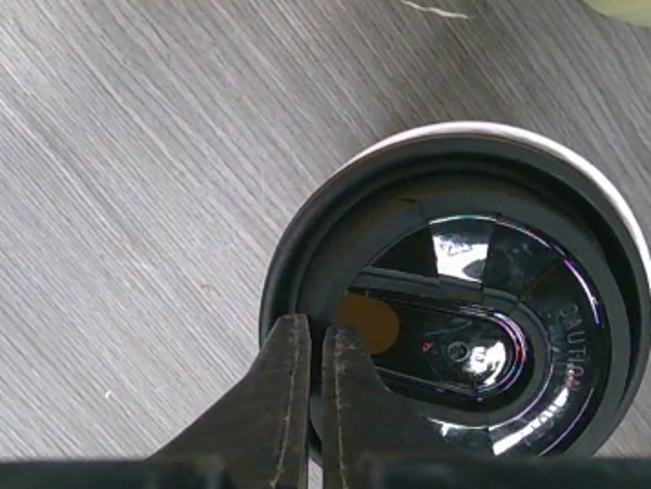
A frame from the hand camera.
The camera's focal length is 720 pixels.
(1) Q: distance between the point at column 635, row 93 and the point at column 507, row 433?
A) 159 mm
B) 73 mm
C) 34 mm
Solution: A
(2) Q: distance between the point at column 418, row 46 and the point at column 188, row 287?
A) 59 mm
B) 129 mm
C) 27 mm
D) 13 mm
Solution: B
(3) Q: distance between the point at column 17, row 250 and the point at column 48, row 424?
A) 78 mm
B) 50 mm
Solution: A
(4) What's the camera's distance to the point at column 17, row 250?
A) 575 mm
B) 407 mm
C) 288 mm
D) 203 mm
Solution: C
(5) Which is closest to the camera between the point at column 48, row 424 and the point at column 418, row 46?
A) the point at column 48, row 424
B) the point at column 418, row 46
Solution: B
(6) Tell me how far into the scene the point at column 188, row 287 sits, measured from the camera.
A) 288 mm
B) 154 mm
Solution: A
